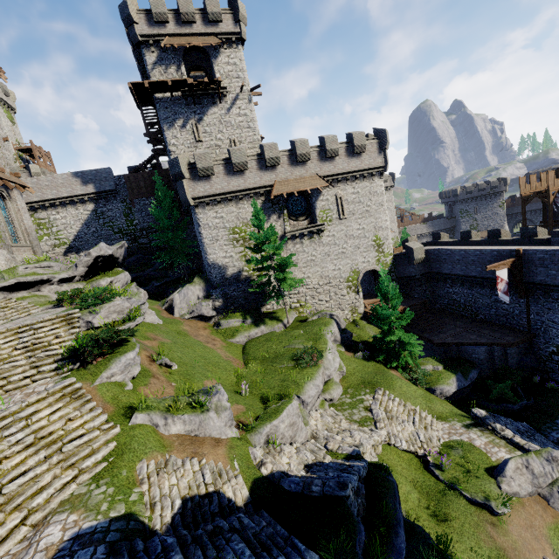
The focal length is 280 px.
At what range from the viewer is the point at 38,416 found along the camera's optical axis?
8547 millimetres

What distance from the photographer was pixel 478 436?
1570 centimetres

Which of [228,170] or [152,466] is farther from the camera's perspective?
[228,170]

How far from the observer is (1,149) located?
836 inches

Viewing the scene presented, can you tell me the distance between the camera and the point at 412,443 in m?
14.8

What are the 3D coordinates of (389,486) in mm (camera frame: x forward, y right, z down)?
(10336, 4086, 7671)

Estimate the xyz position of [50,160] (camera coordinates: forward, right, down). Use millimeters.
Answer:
(55312, -45374, -23594)

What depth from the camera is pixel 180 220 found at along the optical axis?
3647cm

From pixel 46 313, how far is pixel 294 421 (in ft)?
46.2

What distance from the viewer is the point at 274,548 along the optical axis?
6.45 meters

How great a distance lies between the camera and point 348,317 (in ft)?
95.2

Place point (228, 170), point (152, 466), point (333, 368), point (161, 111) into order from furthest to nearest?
point (161, 111)
point (228, 170)
point (333, 368)
point (152, 466)

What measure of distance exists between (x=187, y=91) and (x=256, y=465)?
32.0 metres

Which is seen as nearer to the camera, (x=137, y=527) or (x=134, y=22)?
(x=137, y=527)

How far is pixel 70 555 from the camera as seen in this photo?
5625 mm

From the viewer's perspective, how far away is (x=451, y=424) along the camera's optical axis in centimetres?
1688

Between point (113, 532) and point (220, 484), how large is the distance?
2.95 meters

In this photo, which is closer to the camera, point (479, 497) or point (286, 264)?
point (479, 497)

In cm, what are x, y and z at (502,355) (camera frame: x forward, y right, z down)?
(2270, 1813, 621)

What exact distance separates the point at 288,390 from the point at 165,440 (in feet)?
23.7

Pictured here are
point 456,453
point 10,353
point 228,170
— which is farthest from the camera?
point 228,170

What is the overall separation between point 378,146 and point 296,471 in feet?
94.9

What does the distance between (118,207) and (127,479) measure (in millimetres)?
34216
